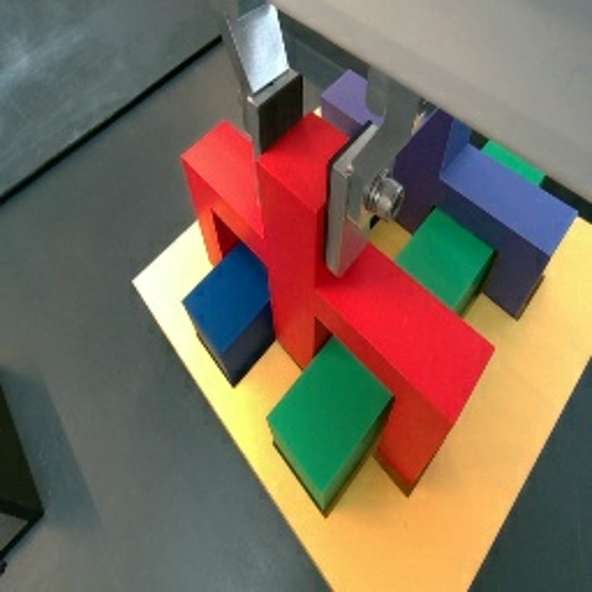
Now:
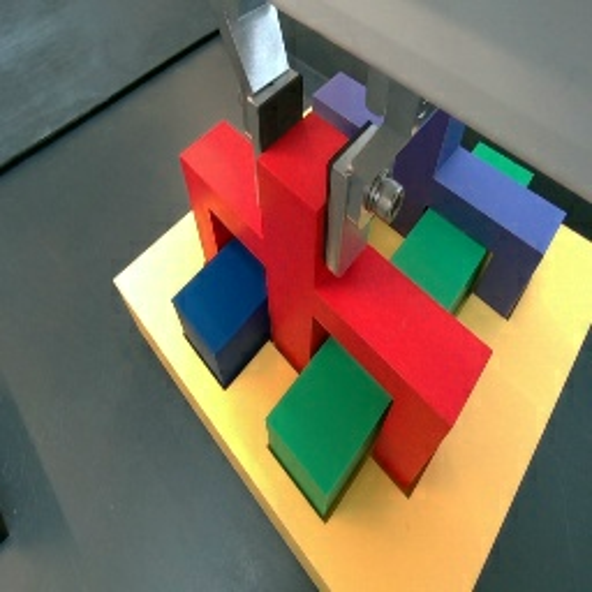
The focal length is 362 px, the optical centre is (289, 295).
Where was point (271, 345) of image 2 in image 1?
[278, 345]
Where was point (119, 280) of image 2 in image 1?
[137, 281]
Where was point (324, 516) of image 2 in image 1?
[325, 512]
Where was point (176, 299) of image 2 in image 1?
[186, 300]
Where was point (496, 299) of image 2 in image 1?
[505, 299]
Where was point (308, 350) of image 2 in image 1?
[311, 349]
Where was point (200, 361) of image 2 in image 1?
[210, 360]
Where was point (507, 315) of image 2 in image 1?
[517, 315]
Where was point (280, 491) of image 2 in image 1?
[284, 485]
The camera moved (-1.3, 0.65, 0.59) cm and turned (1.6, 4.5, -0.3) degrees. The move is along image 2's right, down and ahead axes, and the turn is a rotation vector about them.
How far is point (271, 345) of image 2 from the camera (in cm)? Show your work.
Match in image 1: (278, 345)
Lens distortion: small, but non-square pixels can throw off triangulation
Estimated depth ≈ 21.0 cm
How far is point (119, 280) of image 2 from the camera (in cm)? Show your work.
Match in image 1: (137, 281)
Lens distortion: small
Corrected for the turn = (137, 281) rotated by (-1.6, -4.5, 0.3) degrees = (103, 290)
Parallax in x = 103 - 119 = -16 px
Pixels from centre = 103 - 289 = -186 px
Depth = (focal length × move right - pixels from centre × move ahead) / parallax = (362 × (-1.3) - (-186) × 0.59) / (-16) = (-470.6 - (-109.74)) / (-16) = -360.86 / (-16) = 22.6 cm
